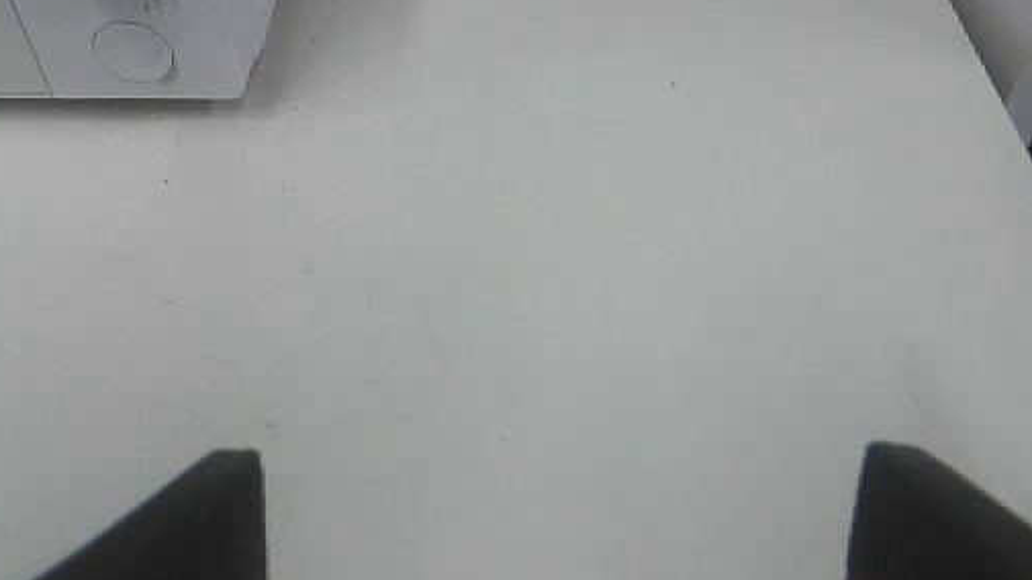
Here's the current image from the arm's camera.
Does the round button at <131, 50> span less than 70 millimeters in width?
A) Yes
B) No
A

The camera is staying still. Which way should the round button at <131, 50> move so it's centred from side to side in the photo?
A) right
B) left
A

